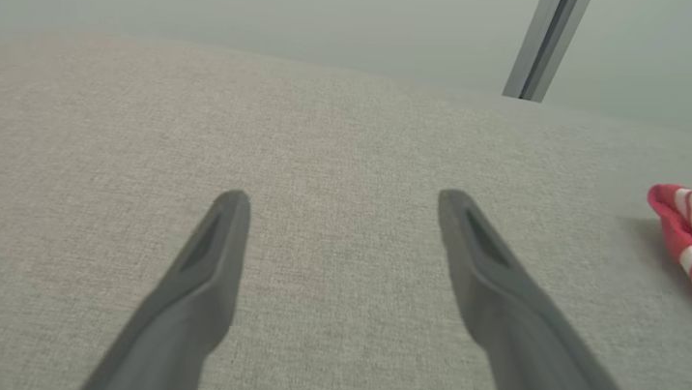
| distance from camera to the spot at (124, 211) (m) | 0.229 |
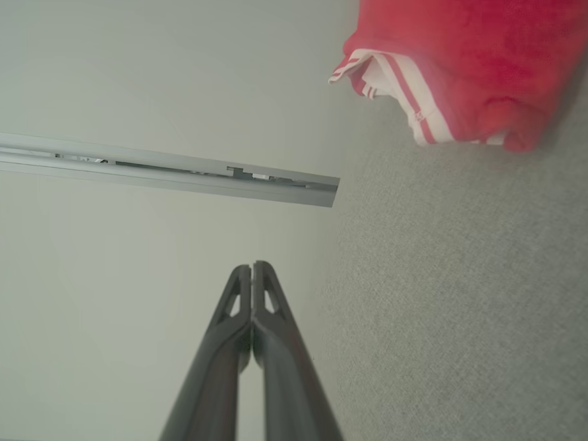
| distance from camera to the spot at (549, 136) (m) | 0.160 |
